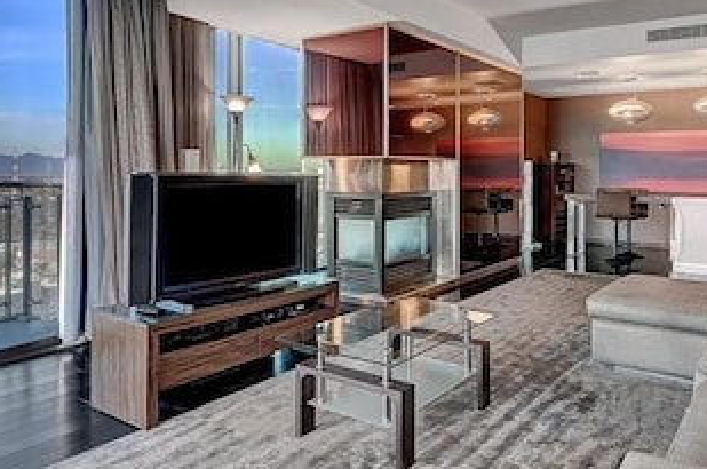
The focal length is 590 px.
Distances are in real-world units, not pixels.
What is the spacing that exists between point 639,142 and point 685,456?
8.25 m

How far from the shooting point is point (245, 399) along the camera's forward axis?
3181mm

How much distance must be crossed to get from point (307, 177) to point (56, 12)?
2119 mm

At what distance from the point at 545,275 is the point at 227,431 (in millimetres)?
4464

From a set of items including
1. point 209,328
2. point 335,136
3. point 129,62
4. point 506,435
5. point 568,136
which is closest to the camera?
point 506,435

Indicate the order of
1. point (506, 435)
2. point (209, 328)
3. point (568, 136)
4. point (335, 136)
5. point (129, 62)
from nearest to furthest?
point (506, 435)
point (209, 328)
point (129, 62)
point (335, 136)
point (568, 136)

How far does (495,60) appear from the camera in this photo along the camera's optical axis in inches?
253

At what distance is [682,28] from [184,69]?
4.91m

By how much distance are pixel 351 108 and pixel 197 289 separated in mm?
2740

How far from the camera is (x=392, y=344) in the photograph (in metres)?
2.94

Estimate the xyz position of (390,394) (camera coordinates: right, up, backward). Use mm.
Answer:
(155, -618, -2420)

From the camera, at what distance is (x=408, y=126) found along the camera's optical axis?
221 inches

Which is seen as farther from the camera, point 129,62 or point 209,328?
point 129,62

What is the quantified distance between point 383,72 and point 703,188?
593cm

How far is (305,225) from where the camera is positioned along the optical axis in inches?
158

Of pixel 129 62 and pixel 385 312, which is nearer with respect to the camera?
pixel 385 312

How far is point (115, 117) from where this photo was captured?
4208 mm

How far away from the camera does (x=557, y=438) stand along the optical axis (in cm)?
266

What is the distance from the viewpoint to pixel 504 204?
765 cm

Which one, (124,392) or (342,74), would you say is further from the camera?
(342,74)

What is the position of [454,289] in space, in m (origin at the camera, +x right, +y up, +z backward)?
(1.04, -0.52, -6.02)

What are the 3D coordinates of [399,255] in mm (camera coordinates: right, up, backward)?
(471, -173, -5851)

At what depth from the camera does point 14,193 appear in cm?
414
